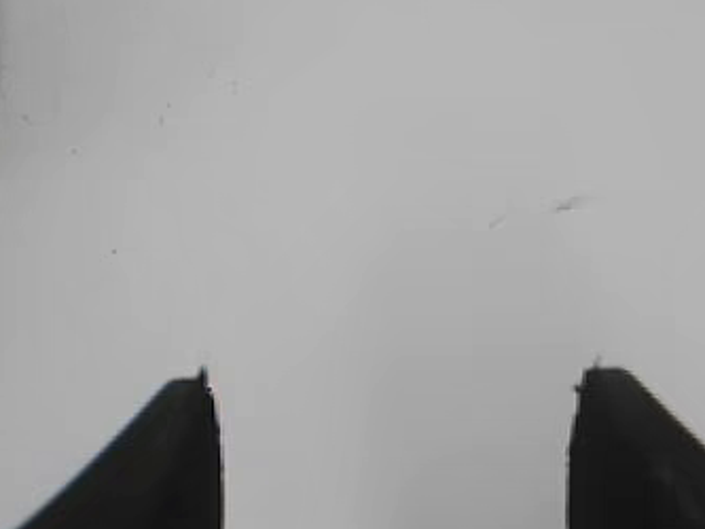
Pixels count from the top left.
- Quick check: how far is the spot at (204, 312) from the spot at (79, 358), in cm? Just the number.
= 4.6
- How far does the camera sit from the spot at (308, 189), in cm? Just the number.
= 40.9
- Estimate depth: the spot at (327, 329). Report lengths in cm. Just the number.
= 37.7
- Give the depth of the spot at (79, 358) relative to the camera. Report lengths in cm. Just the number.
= 37.9
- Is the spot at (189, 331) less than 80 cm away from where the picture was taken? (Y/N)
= Y
